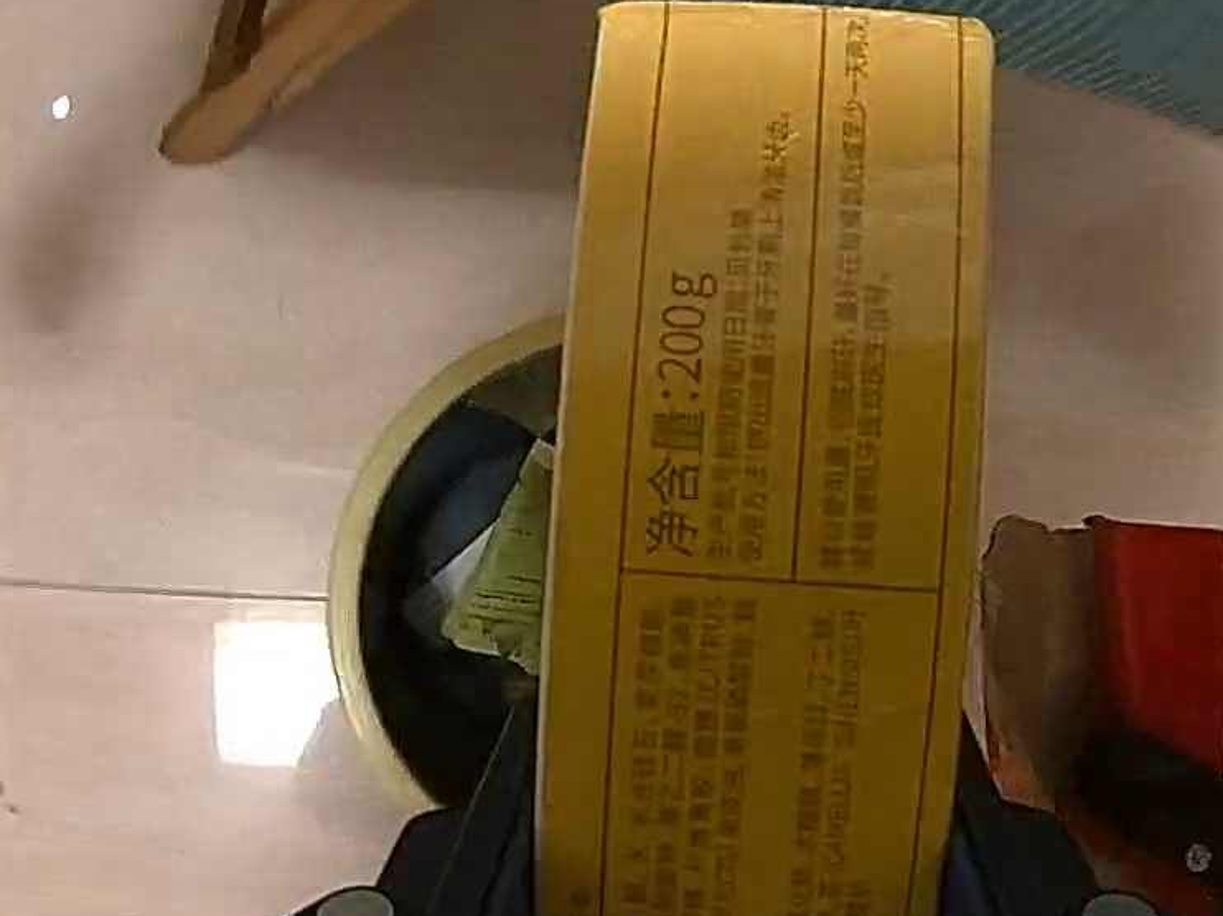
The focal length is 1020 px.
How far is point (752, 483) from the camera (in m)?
0.10
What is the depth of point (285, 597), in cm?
57.5
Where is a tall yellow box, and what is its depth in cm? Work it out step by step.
Pixel: (768, 513)
Edge pixels: (546, 538), (973, 568)
Span in the image = √((973 - 546)² + (568 - 538)²) = 428 px
Actual span ≈ 4.1 cm
Depth = focal length · actual span / span in the image = 1020 · 4.1 / 428 = 9.8 cm
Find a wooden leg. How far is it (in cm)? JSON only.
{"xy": [282, 51], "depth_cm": 43.5}
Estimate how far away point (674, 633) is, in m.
0.10
